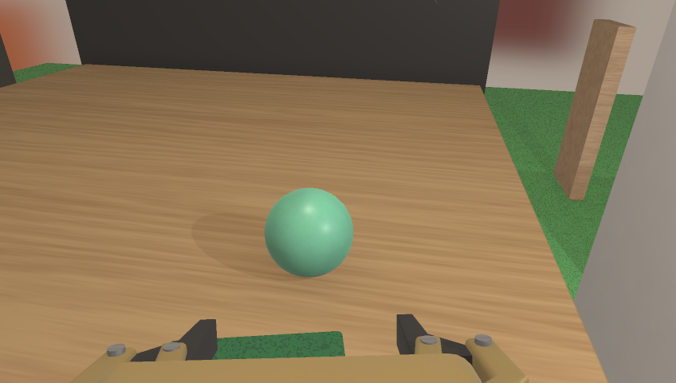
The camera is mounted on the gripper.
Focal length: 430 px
What is the distance between the camera and the ball at column 308, row 232 (inches)? Digits only.

11.5

Give me the depth of the surface at column 2, row 324. Use inches. Digits only.

11.2

Give me the difference in range between the surface at column 579, row 308 and the surface at column 68, row 295, the first being farther. Use inches. Digits only.

29.7

Estimate how far from the lens the surface at column 480, row 136 is. Use inches. Digits only.

24.2

